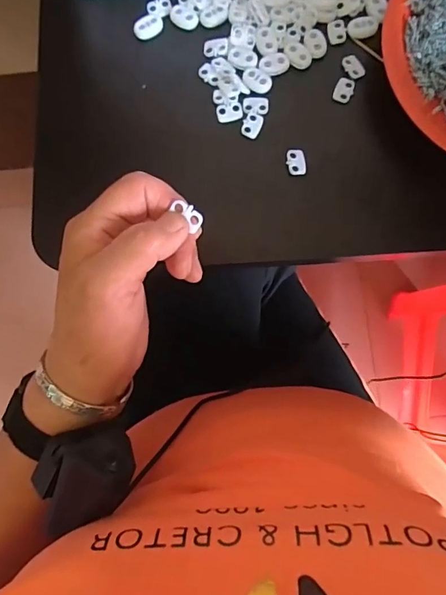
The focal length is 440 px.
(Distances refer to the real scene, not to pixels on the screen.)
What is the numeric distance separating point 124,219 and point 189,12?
207mm

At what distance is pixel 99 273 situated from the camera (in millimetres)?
204

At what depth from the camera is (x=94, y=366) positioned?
0.22 meters

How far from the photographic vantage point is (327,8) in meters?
0.33

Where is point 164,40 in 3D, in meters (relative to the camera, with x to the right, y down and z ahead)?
(-0.046, -0.200, 0.340)

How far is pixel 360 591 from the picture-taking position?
0.17 m

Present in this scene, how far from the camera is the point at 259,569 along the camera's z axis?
18.3cm

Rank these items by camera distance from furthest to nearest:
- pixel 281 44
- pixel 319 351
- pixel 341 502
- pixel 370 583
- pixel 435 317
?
pixel 435 317
pixel 319 351
pixel 281 44
pixel 341 502
pixel 370 583

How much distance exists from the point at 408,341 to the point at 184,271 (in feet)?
2.58

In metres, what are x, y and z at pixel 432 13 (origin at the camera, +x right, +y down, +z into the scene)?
(0.147, -0.199, 0.308)

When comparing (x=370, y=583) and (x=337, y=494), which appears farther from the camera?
(x=337, y=494)

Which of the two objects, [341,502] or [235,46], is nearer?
[341,502]

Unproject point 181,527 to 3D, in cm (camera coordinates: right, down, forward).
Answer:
(-1.9, 10.8, 20.6)

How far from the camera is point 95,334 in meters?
0.21

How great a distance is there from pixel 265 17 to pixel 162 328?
28.2 centimetres

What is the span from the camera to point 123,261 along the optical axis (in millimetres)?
204

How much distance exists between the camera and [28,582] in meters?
0.19

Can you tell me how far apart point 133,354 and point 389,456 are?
0.21 meters

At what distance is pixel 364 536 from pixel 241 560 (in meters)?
0.06

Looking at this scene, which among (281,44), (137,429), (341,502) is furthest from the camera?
(137,429)

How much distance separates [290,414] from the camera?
1.140ft

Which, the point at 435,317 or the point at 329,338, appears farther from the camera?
the point at 435,317

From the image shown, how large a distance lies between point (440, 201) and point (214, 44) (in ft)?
0.75
